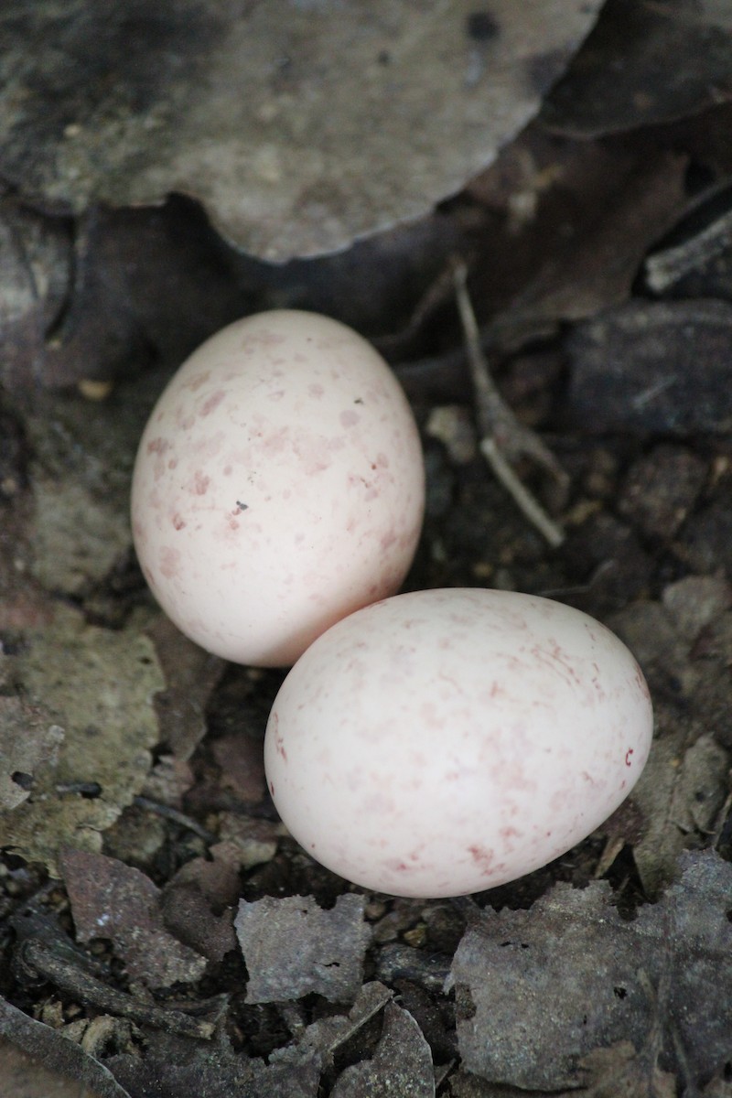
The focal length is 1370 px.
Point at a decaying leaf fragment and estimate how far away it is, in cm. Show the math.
Position in the image: (126, 918)
Edge pixels: (62, 851), (187, 982)
Span in pixels = √((187 - 62)² + (982 - 851)²) = 181 px
Actual span ≈ 1.3 cm
Depth = focal length · actual span / span in pixels = 1370 · 1.3 / 181 = 9.8 cm
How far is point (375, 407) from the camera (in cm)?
10.0
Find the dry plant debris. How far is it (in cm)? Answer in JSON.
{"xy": [303, 948], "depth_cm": 9.4}
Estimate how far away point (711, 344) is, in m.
0.113
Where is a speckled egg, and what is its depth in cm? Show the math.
Position in the image: (456, 740)
Edge pixels: (268, 780), (647, 694)
Span in pixels = √((647 - 268)² + (780 - 694)²) = 389 px
Actual span ≈ 2.5 cm
Depth = focal length · actual span / span in pixels = 1370 · 2.5 / 389 = 8.8 cm
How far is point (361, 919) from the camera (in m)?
0.095
